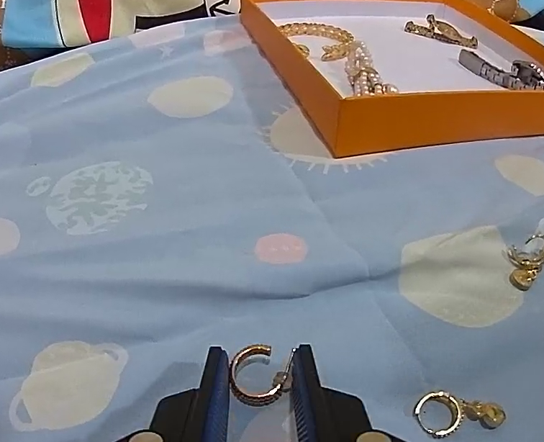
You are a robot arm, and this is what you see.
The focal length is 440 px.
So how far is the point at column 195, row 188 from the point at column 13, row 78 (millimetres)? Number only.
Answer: 203
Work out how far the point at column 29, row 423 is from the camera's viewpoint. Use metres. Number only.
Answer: 0.115
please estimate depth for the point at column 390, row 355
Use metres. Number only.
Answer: 0.135
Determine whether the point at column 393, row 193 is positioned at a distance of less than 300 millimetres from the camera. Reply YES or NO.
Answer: YES
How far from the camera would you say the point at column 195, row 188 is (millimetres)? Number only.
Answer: 191
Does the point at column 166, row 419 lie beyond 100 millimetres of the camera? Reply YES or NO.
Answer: NO
